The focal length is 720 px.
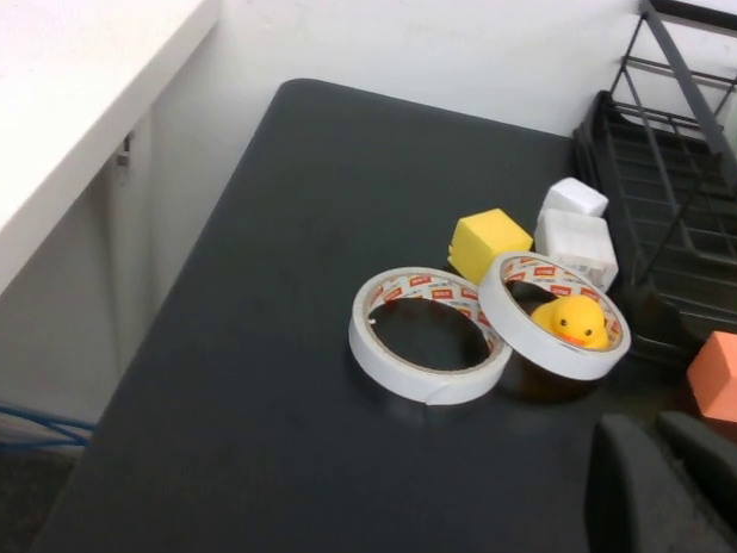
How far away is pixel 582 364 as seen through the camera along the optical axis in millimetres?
419

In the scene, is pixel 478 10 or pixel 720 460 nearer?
pixel 720 460

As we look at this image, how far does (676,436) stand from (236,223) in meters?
0.435

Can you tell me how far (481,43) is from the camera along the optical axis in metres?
0.677

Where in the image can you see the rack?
[668, 180]

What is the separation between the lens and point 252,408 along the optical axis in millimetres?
381

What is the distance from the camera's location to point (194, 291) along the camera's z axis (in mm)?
446

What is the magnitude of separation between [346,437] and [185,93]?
496mm

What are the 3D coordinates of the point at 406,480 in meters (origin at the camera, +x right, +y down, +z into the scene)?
(0.019, 0.103, 0.360)

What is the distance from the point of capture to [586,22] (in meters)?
0.656

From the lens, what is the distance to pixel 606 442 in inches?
4.11

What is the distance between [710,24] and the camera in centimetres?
65.6

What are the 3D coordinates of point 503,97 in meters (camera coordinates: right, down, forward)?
(0.132, -0.175, 0.707)

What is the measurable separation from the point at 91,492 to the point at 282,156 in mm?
334

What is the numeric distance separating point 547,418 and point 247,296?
7.68 inches

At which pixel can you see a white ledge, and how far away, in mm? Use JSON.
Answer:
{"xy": [61, 110], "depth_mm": 513}

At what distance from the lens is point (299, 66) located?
0.714 meters

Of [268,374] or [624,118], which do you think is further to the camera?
[624,118]

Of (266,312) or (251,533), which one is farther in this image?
(266,312)
